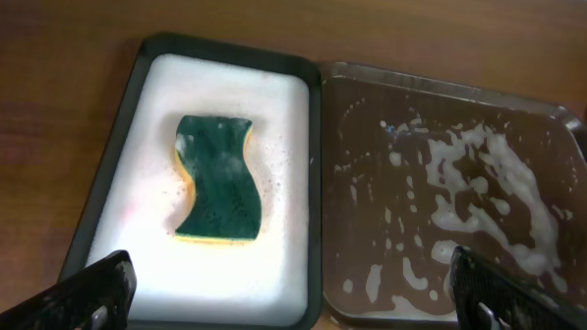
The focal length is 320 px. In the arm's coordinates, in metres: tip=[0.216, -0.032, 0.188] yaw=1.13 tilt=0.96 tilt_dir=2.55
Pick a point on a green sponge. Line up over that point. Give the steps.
Green sponge: at (226, 213)
Going straight down, the gripper lands at: (241, 301)
Gap right in the picture ≈ -0.019 m
Gap up in the picture ≈ 0.065 m
Picture right, in the arm's axes = (cos(yaw), sin(yaw)) = (cos(1.13), sin(1.13)) = (0.427, 0.904)
Picture up, in the arm's axes = (-sin(yaw), cos(yaw)) = (-0.904, 0.427)
Move = gap right * picture right + gap up * picture up = -0.019 * (0.427, 0.904) + 0.065 * (-0.904, 0.427) = (-0.067, 0.011) m
New position = tip + move = (0.216, -0.032) + (-0.067, 0.011) = (0.149, -0.021) m
Length of the move = sqrt((-0.067)^2 + 0.011^2) = 0.068 m
Lined up to begin with (within 0.02 m)? 0.068 >= 0.02, so no
